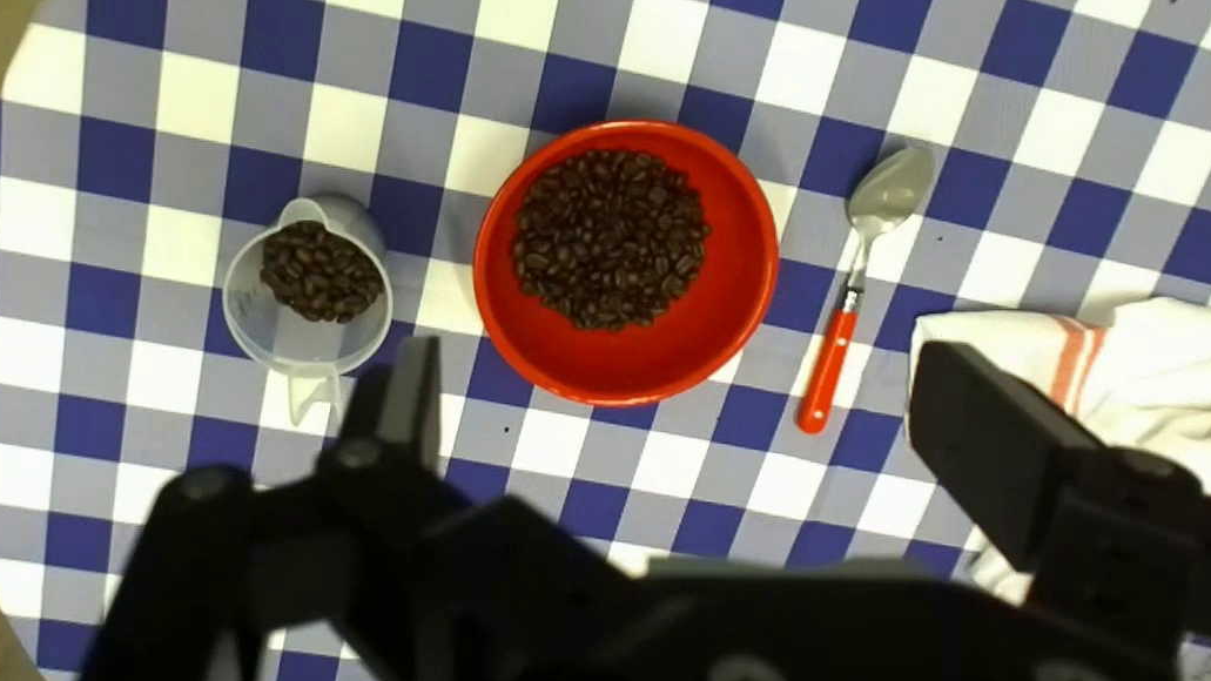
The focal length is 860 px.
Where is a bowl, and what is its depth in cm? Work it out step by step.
Position in the image: (614, 375)
Edges: (472, 277), (777, 249)
Apparent size = sqrt((777 - 472)^2 + (277 - 249)^2) = 306 px
Actual size ≈ 16.1 cm
Depth = focal length * actual size / apparent size = 860 * 16.1 / 306 = 45.2 cm
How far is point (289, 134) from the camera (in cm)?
47.9
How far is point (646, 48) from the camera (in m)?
0.471
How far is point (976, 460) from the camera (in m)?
0.140
